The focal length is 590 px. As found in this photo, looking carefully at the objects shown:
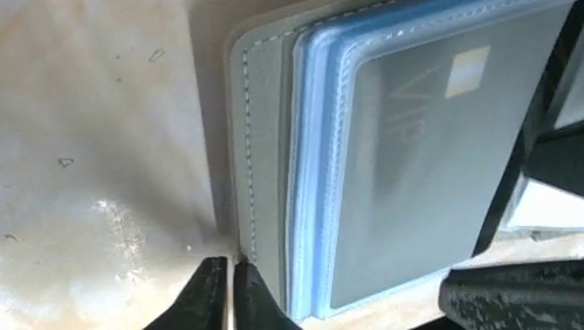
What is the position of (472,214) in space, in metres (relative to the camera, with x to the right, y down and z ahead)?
(0.048, 0.014, 0.166)

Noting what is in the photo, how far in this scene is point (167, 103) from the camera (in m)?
0.116

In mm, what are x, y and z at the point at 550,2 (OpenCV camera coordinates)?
(50, -32, 125)

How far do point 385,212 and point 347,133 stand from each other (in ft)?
0.107

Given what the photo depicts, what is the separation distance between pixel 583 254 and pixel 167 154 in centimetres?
18.5

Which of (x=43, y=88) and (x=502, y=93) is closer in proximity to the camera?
(x=43, y=88)

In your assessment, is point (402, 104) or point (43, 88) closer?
point (43, 88)

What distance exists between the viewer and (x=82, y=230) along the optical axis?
0.128 meters

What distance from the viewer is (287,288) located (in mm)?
156

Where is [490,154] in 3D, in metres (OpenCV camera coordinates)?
(0.048, -0.002, 0.150)

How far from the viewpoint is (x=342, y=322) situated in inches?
8.13

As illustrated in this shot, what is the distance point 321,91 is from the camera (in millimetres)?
115

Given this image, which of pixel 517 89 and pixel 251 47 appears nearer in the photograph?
pixel 251 47

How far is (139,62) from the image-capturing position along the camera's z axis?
107mm

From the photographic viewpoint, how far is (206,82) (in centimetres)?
11.6

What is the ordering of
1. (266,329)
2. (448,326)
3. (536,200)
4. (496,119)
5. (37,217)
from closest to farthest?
(266,329)
(37,217)
(496,119)
(536,200)
(448,326)

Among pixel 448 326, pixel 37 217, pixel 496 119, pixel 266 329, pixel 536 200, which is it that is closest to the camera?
pixel 266 329

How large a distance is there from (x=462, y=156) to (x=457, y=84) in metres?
0.024

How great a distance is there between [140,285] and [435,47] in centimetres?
9.0

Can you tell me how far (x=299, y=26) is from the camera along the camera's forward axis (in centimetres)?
11.0

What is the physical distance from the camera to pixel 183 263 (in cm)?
15.0

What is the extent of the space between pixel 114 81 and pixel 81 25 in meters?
0.013

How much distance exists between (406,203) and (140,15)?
3.14 inches
